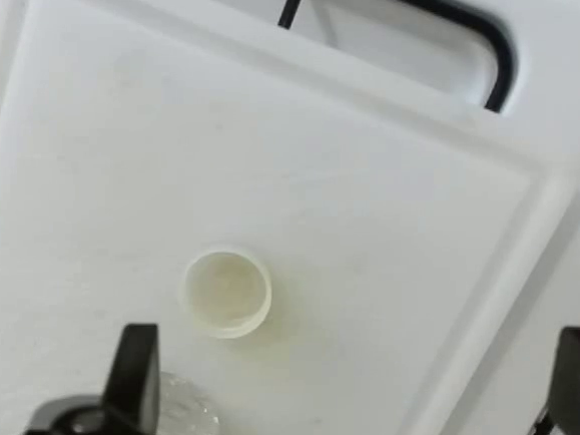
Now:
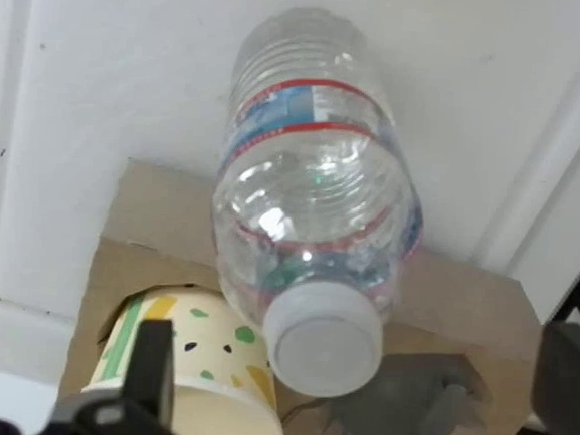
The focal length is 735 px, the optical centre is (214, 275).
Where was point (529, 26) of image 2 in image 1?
[349, 401]
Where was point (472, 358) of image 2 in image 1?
out of view
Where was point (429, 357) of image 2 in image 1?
out of view
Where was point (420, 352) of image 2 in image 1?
out of view
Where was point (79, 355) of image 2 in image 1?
out of view
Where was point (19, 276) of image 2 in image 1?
out of view
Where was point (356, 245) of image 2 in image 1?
out of view
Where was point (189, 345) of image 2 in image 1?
out of view
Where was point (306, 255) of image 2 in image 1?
out of view
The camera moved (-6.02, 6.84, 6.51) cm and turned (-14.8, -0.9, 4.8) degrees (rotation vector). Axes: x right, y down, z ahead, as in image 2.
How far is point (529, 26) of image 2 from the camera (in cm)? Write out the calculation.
Same point in image 1: (349, 401)
Lens distortion: small
Without the rotation = (349, 401) rotated by (14.8, 0.9, -4.8) degrees = (362, 198)
Disparity in y = 198 - 26 = 172 px
Pixels from centre = 198 - 275 = -77 px
Depth = (focal length * move down - pixels from centre * move ahead) / disparity = (735 * 6.84 - (-77) * 6.51) / 172 = (5027.4 - (-501.27)) / 172 = 5528.67 / 172 = 32.1 cm
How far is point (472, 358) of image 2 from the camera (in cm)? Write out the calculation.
Same point in image 1: out of view, so can't triangulate
Estimated depth: about 32.8 cm
